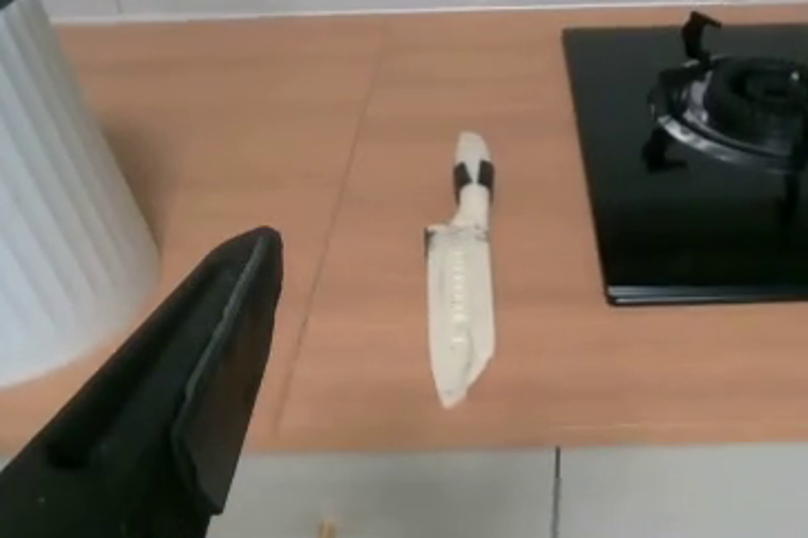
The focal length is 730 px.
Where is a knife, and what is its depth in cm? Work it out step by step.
Pixel: (463, 273)
Endpoints: (427, 270), (492, 270)
Size in pixels = 492 - 427 = 65 px
True size ≈ 4.1 cm
Depth = focal length × true size / size in pixels = 730 × 4.1 / 65 = 46.0 cm
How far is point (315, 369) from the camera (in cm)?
42.1
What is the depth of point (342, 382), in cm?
41.2
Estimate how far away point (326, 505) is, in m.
0.438
